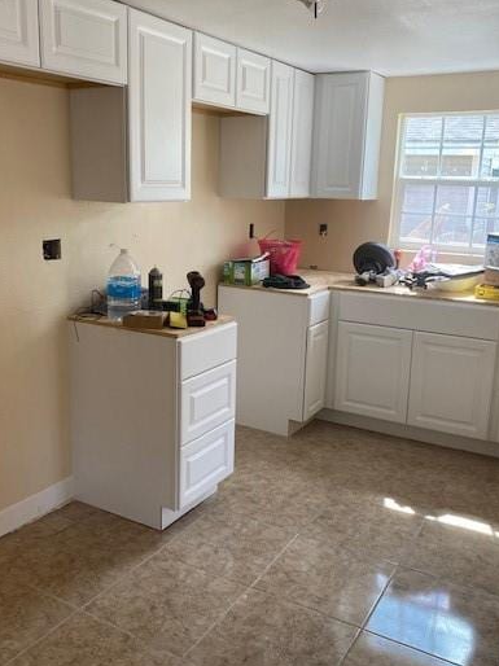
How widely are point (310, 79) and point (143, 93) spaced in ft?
5.71

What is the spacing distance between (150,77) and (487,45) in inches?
68.1

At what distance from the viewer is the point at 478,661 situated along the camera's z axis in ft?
7.03

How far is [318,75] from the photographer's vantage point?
13.8 feet

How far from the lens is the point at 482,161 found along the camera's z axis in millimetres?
4152

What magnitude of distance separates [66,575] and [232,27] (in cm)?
251

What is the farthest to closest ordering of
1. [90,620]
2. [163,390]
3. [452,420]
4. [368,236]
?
[368,236] → [452,420] → [163,390] → [90,620]

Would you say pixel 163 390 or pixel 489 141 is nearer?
pixel 163 390

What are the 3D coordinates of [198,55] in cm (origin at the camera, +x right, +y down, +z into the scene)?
(-25, -135, 309)

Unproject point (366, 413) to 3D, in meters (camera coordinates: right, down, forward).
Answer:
(0.74, 0.52, 4.09)

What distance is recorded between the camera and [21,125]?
8.59 ft

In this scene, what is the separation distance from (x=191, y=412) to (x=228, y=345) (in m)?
0.39

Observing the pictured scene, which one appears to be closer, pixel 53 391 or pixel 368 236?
pixel 53 391

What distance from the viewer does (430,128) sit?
14.1 feet

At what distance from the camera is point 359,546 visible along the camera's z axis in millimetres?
2806

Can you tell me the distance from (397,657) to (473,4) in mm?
2416

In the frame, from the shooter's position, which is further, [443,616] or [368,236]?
[368,236]

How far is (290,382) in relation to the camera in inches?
154

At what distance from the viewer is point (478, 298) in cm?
370

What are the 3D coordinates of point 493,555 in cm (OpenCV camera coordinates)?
(105, 95, 277)

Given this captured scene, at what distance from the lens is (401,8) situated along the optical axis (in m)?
2.58

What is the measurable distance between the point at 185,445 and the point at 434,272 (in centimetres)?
198

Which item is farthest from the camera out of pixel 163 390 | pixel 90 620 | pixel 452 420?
pixel 452 420
